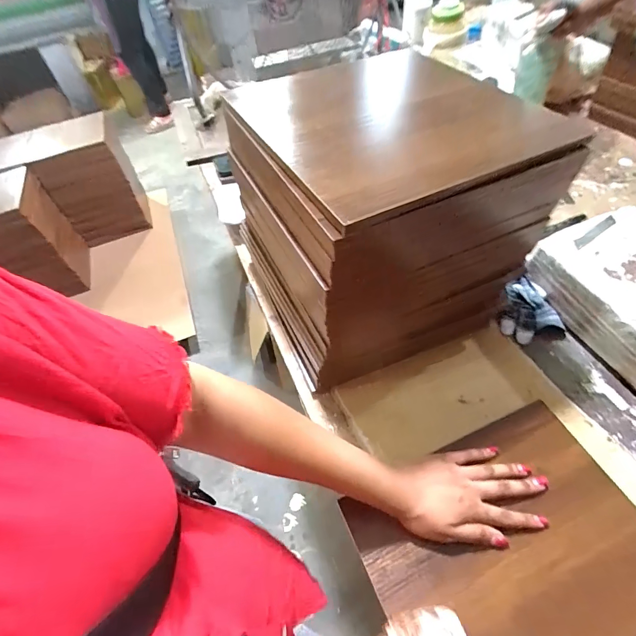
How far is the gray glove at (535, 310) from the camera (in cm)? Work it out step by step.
Edges: (525, 275), (525, 345)
Physical size: about 11.7 cm
Size in pixels = 345 - 275 = 70 px
Focal length: about 370 px
Depth = focal length * physical size / size in pixels = 370 * 11.7 / 70 = 61.8 cm
